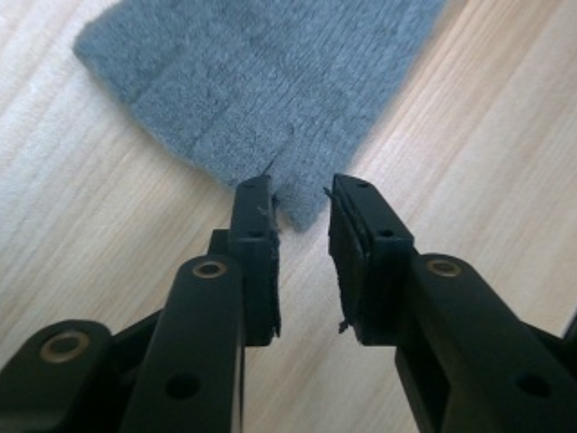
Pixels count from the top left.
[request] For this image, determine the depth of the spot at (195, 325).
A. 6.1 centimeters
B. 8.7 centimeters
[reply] A
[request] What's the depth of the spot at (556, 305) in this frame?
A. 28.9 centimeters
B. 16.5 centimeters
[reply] B
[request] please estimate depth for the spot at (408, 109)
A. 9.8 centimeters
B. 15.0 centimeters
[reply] B
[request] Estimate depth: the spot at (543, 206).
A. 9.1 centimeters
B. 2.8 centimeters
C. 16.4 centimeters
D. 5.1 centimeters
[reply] C
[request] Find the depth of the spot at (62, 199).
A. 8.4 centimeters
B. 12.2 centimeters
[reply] B
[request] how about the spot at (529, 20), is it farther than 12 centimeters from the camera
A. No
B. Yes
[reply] B
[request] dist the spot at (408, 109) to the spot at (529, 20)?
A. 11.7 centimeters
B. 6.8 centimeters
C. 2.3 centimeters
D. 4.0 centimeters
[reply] B
